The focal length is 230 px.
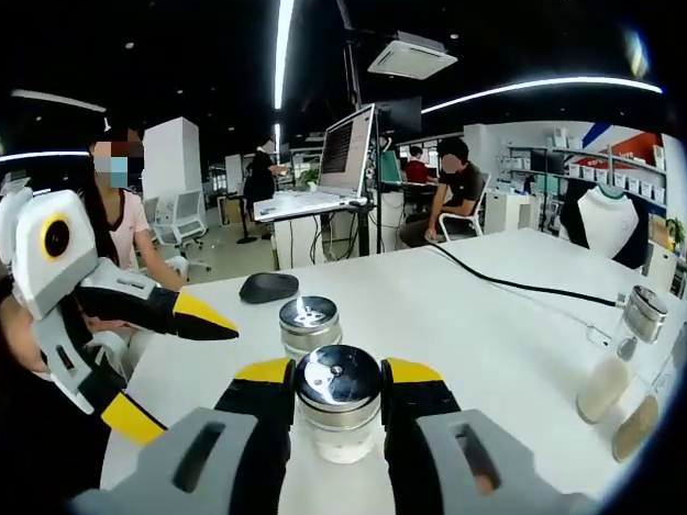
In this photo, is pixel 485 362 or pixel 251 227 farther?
pixel 251 227

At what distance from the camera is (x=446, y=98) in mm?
3488

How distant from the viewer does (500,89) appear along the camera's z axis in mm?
2376

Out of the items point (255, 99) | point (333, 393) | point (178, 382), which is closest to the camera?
point (333, 393)

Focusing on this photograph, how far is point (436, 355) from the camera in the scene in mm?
227

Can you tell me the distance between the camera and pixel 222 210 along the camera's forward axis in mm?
5027

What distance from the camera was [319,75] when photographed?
303.0cm

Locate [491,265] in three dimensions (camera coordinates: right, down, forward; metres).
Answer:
(0.333, 0.018, 0.443)

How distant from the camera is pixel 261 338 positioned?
0.268m

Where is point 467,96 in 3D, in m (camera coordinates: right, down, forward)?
(2.322, -2.973, 3.041)

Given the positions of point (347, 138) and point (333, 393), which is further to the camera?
point (347, 138)

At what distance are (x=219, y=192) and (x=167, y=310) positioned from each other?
5985 mm

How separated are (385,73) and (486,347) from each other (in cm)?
365.3

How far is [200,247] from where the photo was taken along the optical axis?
357.6cm

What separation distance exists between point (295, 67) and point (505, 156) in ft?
16.214

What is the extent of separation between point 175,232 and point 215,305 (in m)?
2.418

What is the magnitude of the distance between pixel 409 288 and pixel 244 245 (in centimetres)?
360.1

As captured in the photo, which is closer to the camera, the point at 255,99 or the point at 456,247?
the point at 456,247

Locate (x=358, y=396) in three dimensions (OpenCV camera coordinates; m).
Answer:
(0.007, 0.063, 0.090)

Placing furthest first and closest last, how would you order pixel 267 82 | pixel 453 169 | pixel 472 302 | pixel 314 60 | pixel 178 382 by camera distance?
pixel 267 82 > pixel 314 60 > pixel 453 169 > pixel 472 302 > pixel 178 382

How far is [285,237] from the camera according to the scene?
1798mm

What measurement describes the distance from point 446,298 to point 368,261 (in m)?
0.205

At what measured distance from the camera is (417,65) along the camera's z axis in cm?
220.9
